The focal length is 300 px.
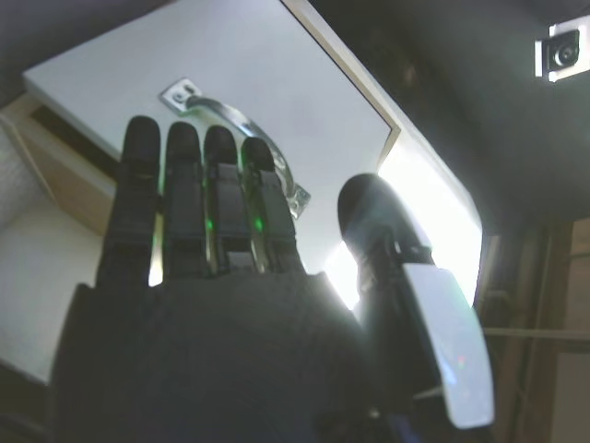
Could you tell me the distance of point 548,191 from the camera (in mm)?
842

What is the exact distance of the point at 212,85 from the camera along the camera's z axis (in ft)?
0.811

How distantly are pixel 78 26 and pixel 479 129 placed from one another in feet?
3.048

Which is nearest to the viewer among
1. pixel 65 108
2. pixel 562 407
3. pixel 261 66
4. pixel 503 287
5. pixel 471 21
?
pixel 65 108

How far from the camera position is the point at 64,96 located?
0.172 metres

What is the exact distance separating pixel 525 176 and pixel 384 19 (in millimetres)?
601

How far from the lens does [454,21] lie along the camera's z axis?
25.66 inches

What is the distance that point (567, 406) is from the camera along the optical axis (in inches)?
70.20

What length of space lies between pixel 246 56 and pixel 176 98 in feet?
0.343

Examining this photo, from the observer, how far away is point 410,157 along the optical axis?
2.353 ft

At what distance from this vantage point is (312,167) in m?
0.307

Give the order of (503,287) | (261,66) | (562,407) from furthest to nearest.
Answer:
1. (503,287)
2. (562,407)
3. (261,66)

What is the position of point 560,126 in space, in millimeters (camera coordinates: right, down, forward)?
(669, -282, 705)

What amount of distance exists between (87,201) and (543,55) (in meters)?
0.472

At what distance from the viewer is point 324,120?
329 millimetres

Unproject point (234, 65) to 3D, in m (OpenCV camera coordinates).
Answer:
(-0.057, -0.159, 0.267)

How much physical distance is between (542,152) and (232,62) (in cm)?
89.2

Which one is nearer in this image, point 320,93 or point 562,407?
point 320,93

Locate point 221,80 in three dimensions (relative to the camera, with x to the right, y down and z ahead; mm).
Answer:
(-66, -138, 254)

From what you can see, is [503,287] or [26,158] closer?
[26,158]

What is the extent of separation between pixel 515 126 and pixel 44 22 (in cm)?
96.3

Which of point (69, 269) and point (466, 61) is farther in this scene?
point (466, 61)

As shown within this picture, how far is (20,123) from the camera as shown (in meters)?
0.187
